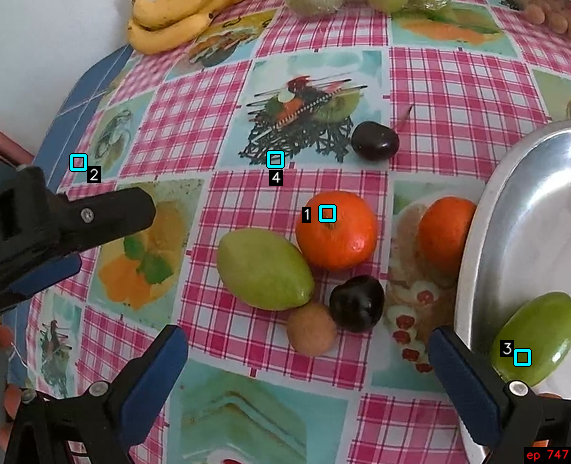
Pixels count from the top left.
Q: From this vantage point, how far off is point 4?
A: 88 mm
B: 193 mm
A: B: 193 mm
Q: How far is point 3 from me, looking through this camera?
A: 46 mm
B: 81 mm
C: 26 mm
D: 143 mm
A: B: 81 mm
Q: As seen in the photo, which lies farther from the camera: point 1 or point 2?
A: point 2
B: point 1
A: A: point 2
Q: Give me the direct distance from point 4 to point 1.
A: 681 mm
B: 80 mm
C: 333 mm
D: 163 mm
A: B: 80 mm
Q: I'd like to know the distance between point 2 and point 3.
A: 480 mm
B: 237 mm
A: A: 480 mm
